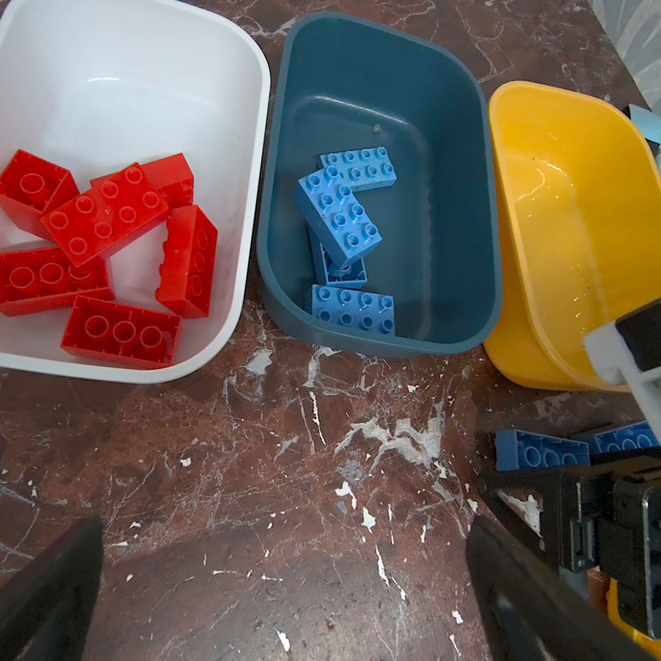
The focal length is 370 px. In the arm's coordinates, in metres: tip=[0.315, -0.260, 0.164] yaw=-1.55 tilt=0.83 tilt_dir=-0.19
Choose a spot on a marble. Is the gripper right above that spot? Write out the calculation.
Marble: pixel (213, 457)
Where the gripper would land: (225, 501)
Offset right in the image ≈ -0.008 m
Offset up in the image ≈ 0.024 m
Image right, in the arm's axes = (cos(yaw), sin(yaw)) = (cos(-1.55), sin(-1.55)) = (0.021, -1.000)
Image up, in the arm's axes = (-sin(yaw), cos(yaw)) = (1.000, 0.021)
Move = offset right × image right + offset up × image up = -0.008 × (0.021, -1.000) + 0.024 × (1.000, 0.021) = (0.024, 0.009) m
Target = tip + move = (0.315, -0.260) + (0.024, 0.009) = (0.339, -0.251) m
Length of the move = √(0.024² + 0.009²) = 0.026 m
Lined up (within 0.02 m)? 0.026 ≥ 0.02, so no
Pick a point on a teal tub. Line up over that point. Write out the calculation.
Teal tub: pixel (443, 229)
Where the gripper would land: (225, 501)
Offset right in the image ≈ 0.168 m
Offset up in the image ≈ 0.192 m
Image right, in the arm's axes = (cos(yaw), sin(yaw)) = (cos(-1.55), sin(-1.55)) = (0.021, -1.000)
Image up, in the arm's axes = (-sin(yaw), cos(yaw)) = (1.000, 0.021)
Move = offset right × image right + offset up × image up = 0.168 × (0.021, -1.000) + 0.192 × (1.000, 0.021) = (0.196, -0.164) m
Target = tip + move = (0.315, -0.260) + (0.196, -0.164) = (0.511, -0.424) m
Length of the move = √(0.196² + (-0.164)²) = 0.256 m
Lined up already (within 0.02 m)? 0.256 ≥ 0.02, so no
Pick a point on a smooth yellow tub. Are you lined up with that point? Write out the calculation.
Smooth yellow tub: pixel (557, 229)
Where the gripper would land: (225, 501)
Offset right in the image ≈ 0.309 m
Offset up in the image ≈ 0.220 m
Image right, in the arm's axes = (cos(yaw), sin(yaw)) = (cos(-1.55), sin(-1.55)) = (0.021, -1.000)
Image up, in the arm's axes = (-sin(yaw), cos(yaw)) = (1.000, 0.021)
Move = offset right × image right + offset up × image up = 0.309 × (0.021, -1.000) + 0.220 × (1.000, 0.021) = (0.226, -0.304) m
Target = tip + move = (0.315, -0.260) + (0.226, -0.304) = (0.541, -0.564) m
Length of the move = √(0.226² + (-0.304)²) = 0.379 m
Lined up (within 0.02 m)? 0.379 ≥ 0.02, so no
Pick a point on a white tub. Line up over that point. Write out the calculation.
White tub: pixel (123, 91)
Where the gripper would land: (225, 501)
Offset right in the image ≈ -0.094 m
Offset up in the image ≈ 0.282 m
Image right, in the arm's axes = (cos(yaw), sin(yaw)) = (cos(-1.55), sin(-1.55)) = (0.021, -1.000)
Image up, in the arm's axes = (-sin(yaw), cos(yaw)) = (1.000, 0.021)
Move = offset right × image right + offset up × image up = -0.094 × (0.021, -1.000) + 0.282 × (1.000, 0.021) = (0.280, 0.100) m
Target = tip + move = (0.315, -0.260) + (0.280, 0.100) = (0.595, -0.160) m
Length of the move = √(0.280² + 0.100²) = 0.297 m
Lined up already (within 0.02 m)? 0.297 ≥ 0.02, so no
